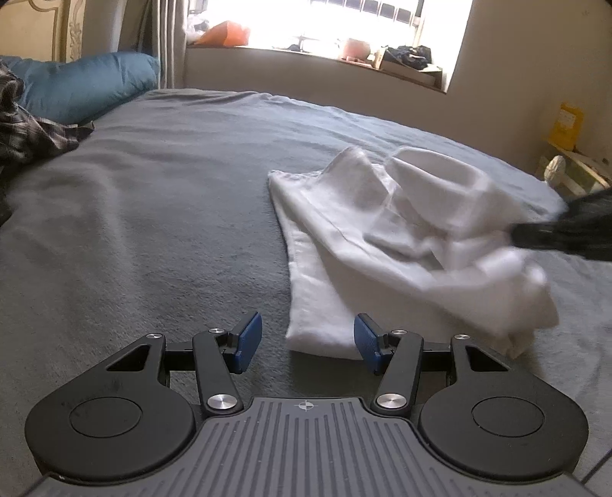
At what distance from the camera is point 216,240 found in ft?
0.762

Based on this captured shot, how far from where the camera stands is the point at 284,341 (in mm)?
172

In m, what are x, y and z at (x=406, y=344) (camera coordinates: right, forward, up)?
(0.034, 0.090, -0.032)

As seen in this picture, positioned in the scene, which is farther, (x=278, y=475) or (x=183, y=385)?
(x=183, y=385)

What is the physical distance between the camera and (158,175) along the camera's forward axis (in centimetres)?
29.9

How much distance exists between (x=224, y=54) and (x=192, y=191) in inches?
52.82

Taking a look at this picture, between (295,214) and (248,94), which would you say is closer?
(295,214)

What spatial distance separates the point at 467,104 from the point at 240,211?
149.0 cm

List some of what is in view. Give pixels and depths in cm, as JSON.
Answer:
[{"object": "white garment", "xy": [386, 245], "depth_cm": 21.4}, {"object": "grey bed", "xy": [153, 199], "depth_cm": 26.1}]

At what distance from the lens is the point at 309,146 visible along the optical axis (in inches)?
17.16

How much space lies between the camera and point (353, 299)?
177mm

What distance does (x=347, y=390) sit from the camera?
0.152 meters

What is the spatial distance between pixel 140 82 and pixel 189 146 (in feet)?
1.726

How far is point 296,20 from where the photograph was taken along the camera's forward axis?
1.493 m

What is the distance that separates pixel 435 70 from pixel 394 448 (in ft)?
5.571

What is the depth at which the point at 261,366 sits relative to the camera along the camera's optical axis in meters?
0.156

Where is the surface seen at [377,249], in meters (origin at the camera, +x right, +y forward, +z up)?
(0.053, 0.211, 0.002)

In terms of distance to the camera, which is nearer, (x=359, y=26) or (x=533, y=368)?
(x=533, y=368)
